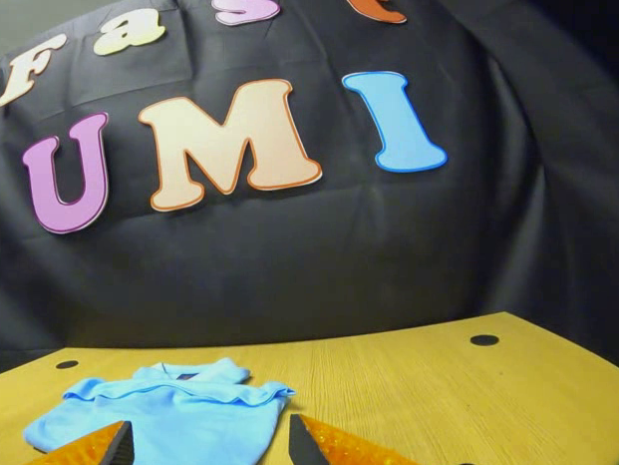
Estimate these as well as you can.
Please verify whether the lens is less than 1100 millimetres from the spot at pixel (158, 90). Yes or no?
yes
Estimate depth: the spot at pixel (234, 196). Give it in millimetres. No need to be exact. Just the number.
639
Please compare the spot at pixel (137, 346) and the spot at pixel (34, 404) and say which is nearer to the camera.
spot at pixel (34, 404)
